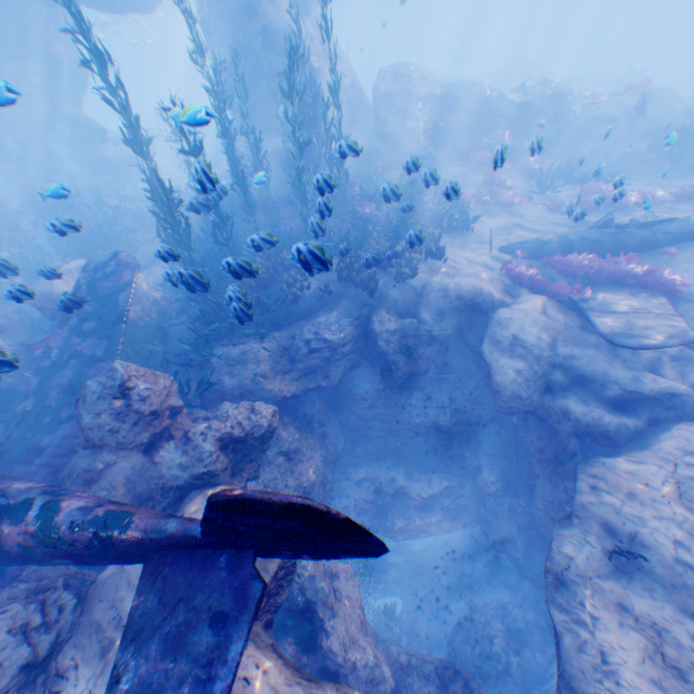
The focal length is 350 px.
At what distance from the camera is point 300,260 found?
21.1 ft

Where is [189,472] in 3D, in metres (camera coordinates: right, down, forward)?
(-2.79, 2.21, 6.13)

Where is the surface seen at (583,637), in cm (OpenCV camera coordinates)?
(377, 462, 552)

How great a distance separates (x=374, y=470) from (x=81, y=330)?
1005 centimetres

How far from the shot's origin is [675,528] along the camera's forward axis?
6133mm

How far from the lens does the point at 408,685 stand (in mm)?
7184

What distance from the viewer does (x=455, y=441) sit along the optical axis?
12.5m

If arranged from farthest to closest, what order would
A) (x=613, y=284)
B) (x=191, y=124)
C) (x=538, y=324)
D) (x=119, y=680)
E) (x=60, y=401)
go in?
(x=613, y=284)
(x=538, y=324)
(x=60, y=401)
(x=191, y=124)
(x=119, y=680)

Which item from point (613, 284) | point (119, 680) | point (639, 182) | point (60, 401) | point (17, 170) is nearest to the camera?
point (119, 680)

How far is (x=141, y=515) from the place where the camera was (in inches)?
166

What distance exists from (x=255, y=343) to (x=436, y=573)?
13.4m

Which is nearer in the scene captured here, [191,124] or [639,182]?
[191,124]

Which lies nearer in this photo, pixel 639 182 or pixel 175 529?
pixel 175 529

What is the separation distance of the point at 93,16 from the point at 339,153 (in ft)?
191

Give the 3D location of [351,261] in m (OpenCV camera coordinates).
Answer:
(0.16, -2.75, 11.22)

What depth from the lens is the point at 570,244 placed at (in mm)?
12281

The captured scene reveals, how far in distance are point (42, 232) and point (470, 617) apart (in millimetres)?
24269

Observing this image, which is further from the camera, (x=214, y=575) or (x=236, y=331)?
(x=236, y=331)

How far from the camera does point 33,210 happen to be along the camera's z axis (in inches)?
672

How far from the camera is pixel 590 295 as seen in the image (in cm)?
1035

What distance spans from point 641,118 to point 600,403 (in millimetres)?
19886

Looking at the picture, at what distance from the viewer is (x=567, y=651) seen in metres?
5.48

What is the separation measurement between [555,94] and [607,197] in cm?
1038
